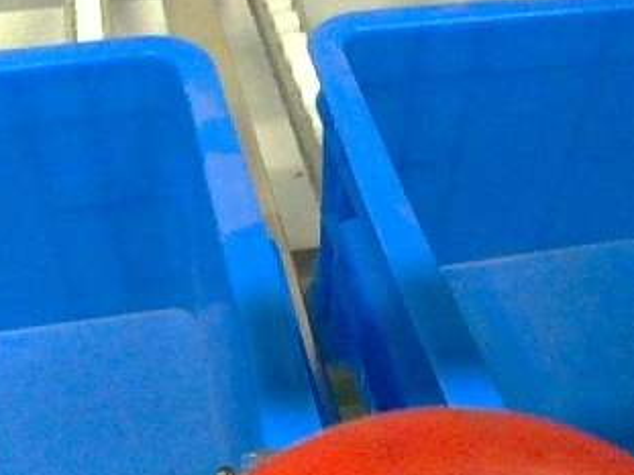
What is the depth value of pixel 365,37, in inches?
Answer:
Approximately 14.3 in
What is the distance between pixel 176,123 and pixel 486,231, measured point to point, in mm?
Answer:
Approximately 193 mm
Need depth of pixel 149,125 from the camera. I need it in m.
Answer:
Approximately 0.360 m
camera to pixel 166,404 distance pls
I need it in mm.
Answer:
Approximately 400 mm
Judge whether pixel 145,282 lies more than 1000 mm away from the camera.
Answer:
No
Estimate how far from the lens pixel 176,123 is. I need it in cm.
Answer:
Approximately 35.6 cm
